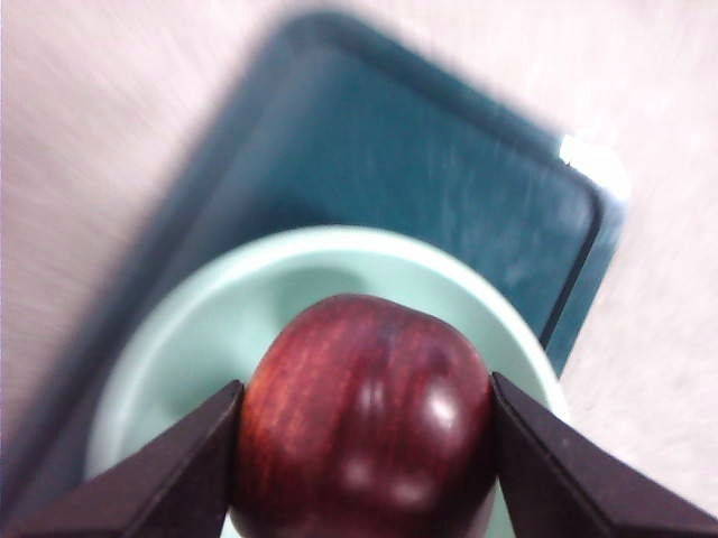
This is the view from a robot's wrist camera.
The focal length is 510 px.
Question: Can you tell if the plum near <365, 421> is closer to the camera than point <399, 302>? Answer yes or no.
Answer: yes

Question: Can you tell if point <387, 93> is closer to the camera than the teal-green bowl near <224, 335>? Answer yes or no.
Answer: no

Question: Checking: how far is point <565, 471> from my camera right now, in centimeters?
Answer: About 8 centimeters.

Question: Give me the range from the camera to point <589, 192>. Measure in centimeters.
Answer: Looks like 22 centimeters.

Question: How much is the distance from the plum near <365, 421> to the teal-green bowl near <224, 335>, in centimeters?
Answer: The distance is about 8 centimeters.

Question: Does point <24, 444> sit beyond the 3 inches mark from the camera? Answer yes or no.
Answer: yes

